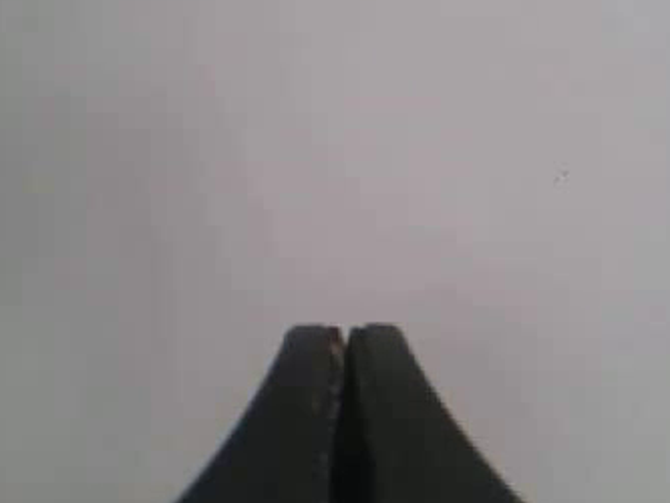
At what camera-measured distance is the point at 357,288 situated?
32.8cm

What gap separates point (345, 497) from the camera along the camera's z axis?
10.4 centimetres

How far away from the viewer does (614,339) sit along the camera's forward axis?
12.68 inches

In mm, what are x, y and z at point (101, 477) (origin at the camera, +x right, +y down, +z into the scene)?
(-77, 73, 341)

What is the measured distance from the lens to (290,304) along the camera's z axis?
0.331m

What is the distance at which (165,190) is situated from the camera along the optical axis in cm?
33.2

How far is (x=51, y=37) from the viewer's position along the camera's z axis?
331 millimetres

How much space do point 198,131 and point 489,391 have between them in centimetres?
12.7

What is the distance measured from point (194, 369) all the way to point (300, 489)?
10.10 inches

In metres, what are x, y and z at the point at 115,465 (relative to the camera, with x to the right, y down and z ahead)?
(-0.072, 0.069, 0.340)

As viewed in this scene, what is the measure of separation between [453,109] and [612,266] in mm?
71

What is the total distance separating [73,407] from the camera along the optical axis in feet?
1.115

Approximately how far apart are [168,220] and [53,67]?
65 mm

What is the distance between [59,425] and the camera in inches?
13.42

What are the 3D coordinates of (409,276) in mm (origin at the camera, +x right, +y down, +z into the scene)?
(24, 8, 327)

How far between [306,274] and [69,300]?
0.263 ft

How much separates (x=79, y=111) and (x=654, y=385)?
20.7 cm

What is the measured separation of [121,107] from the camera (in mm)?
331
